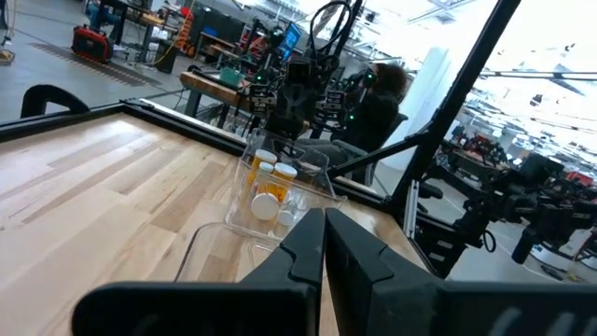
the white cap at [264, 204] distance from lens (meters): 0.504
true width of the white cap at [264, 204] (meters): 0.047
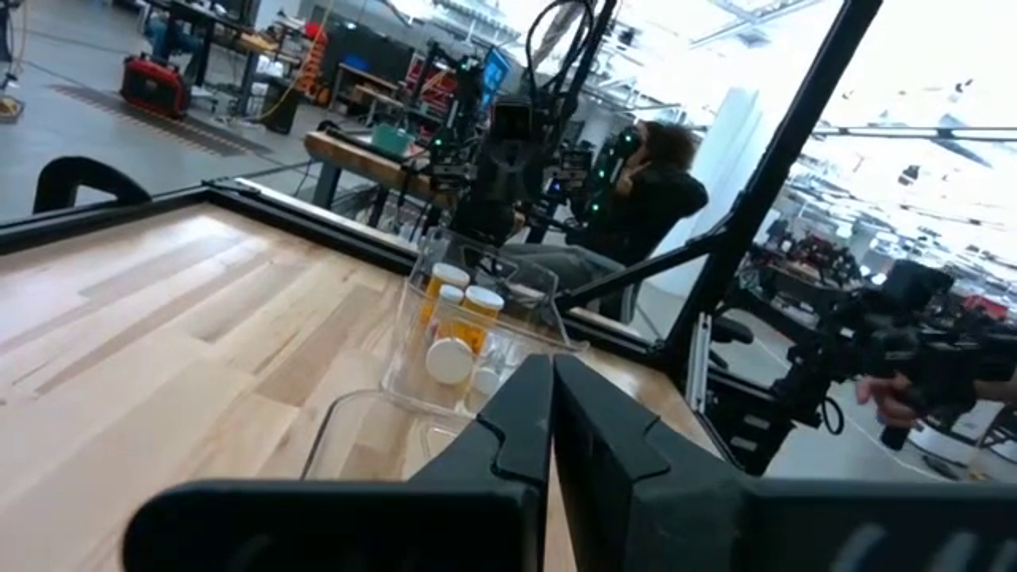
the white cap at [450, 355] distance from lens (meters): 0.504
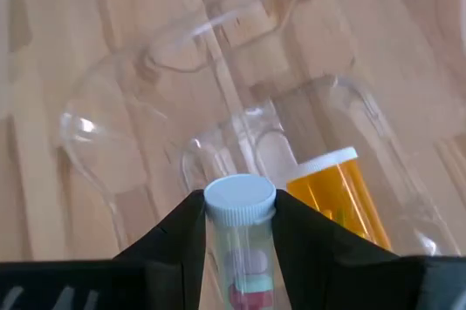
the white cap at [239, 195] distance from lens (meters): 0.096
